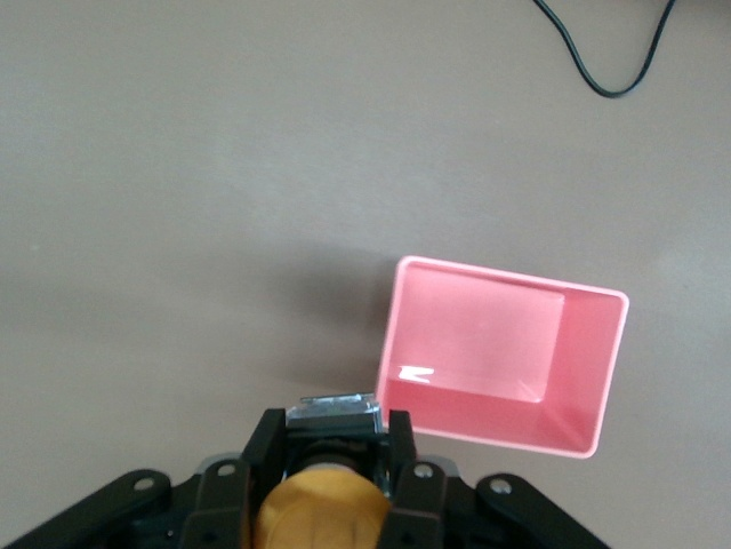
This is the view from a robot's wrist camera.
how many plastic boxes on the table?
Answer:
one
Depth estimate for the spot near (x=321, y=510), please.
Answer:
~11.4 centimeters
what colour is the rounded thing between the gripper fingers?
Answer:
yellow-orange
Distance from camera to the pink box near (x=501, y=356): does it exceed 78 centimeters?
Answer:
Nope
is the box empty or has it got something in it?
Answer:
empty
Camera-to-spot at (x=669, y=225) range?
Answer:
~33.4 centimeters
